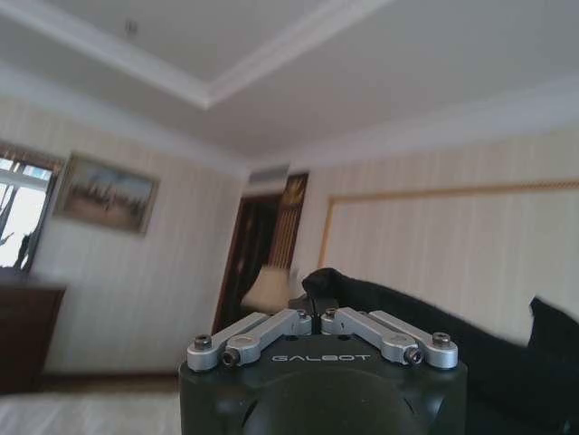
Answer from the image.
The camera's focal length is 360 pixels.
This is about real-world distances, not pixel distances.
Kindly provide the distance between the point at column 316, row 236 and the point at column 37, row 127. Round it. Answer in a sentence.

A straight line from the point at column 316, row 236 to the point at column 37, row 127 would be 250 cm long.

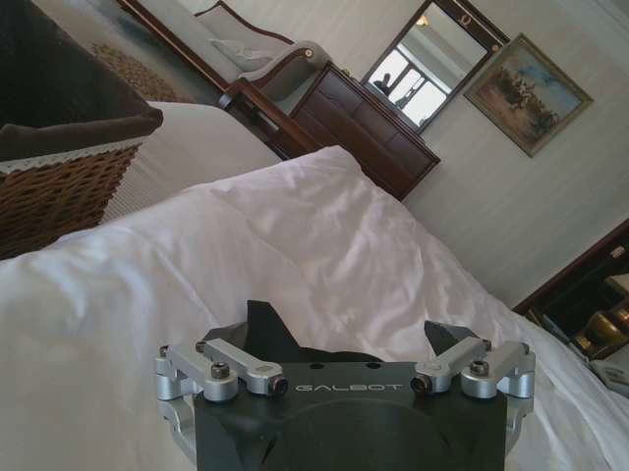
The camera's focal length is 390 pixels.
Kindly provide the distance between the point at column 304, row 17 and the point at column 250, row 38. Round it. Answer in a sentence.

A straight line from the point at column 304, row 17 to the point at column 250, row 38 would be 49 cm long.

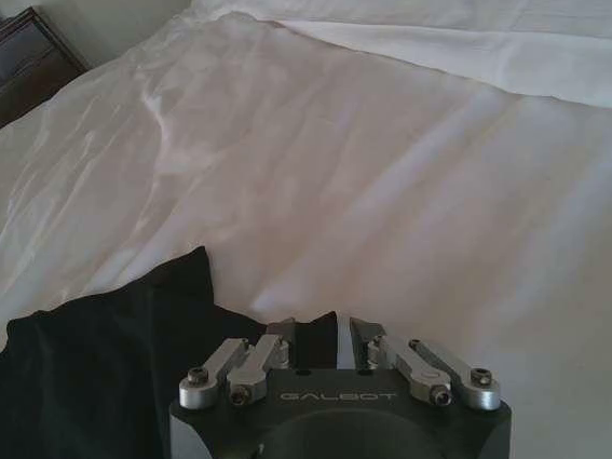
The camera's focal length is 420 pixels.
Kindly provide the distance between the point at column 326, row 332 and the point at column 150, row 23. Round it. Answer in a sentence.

A straight line from the point at column 326, row 332 to the point at column 150, row 23 would be 335 cm long.

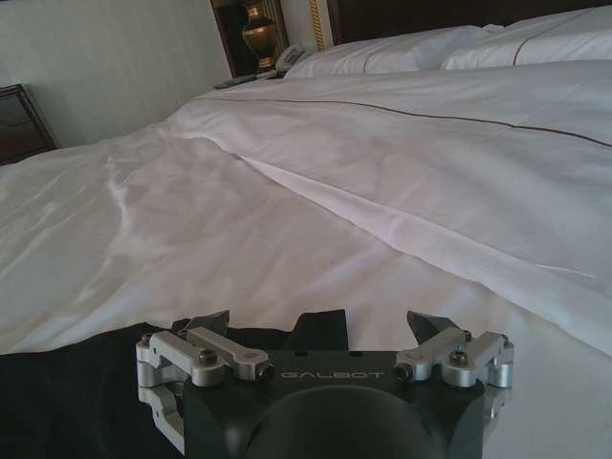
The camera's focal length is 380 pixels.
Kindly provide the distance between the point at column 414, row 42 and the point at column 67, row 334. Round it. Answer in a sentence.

A straight line from the point at column 414, row 42 to the point at column 67, row 334 would be 126 cm long.

